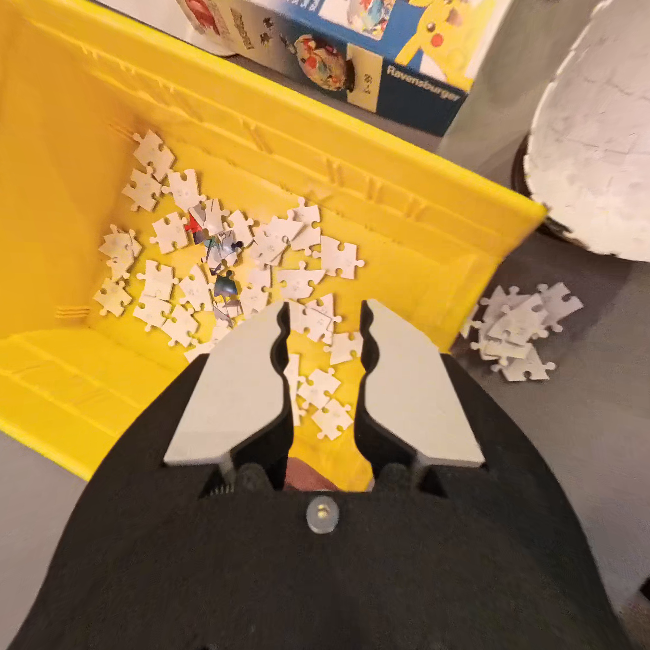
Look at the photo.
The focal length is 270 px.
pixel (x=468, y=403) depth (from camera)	7.4 cm
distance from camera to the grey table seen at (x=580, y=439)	20.8 cm
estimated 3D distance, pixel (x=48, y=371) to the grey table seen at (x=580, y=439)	39.5 cm
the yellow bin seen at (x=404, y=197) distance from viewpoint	13.2 cm
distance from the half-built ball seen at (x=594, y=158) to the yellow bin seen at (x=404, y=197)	14.7 cm
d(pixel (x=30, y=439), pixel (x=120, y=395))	5.2 cm
